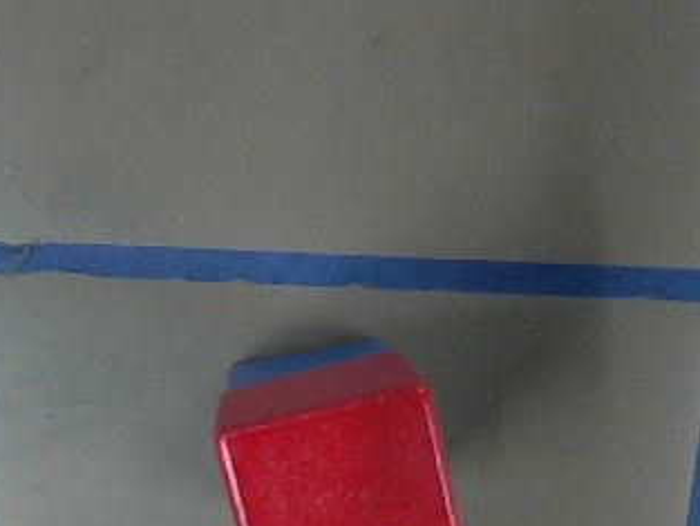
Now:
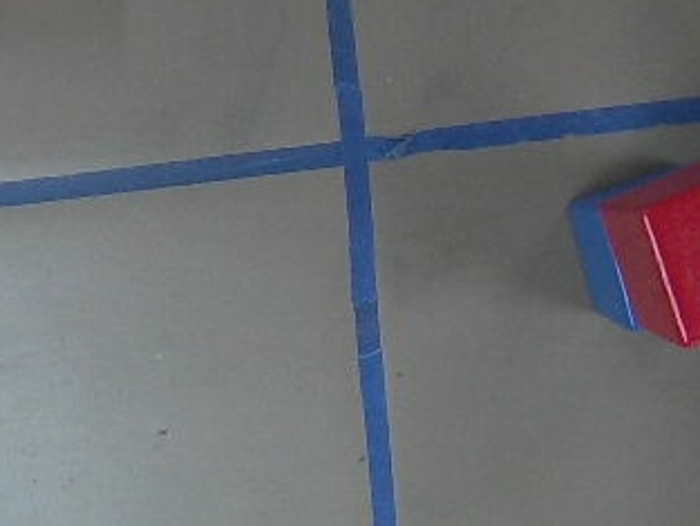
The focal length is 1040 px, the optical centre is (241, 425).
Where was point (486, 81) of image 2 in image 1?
[135, 193]
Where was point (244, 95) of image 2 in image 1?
out of view
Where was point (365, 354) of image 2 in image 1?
out of view
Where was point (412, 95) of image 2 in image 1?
[37, 195]
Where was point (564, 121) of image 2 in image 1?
[233, 262]
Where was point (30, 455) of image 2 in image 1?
out of view
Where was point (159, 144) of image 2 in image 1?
out of view
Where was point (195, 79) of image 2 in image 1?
out of view
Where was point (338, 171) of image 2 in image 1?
out of view
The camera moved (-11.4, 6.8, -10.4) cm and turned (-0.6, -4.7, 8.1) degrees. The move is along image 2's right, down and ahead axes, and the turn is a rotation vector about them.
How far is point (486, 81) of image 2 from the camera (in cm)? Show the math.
Same point in image 1: (135, 193)
Lens distortion: small
Corrected for the turn = (135, 193) rotated by (0.6, 4.7, -8.1) degrees = (188, 194)
Shift in x = 188 − 486 = -298 px
Pixels from centre = 188 − 241 = -53 px
Depth = (focal length × move right − pixels from centre × move ahead) ÷ shift = (1040 × (-11.4) − (-53) × (-10.4)) ÷ (-298) = (-11856 − 551.2) ÷ (-298) = -12407.2 ÷ (-298) = 41.6 cm
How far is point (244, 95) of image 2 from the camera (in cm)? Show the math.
Same point in image 1: out of view, so can't triangulate
Estimated depth ≈ 42.4 cm
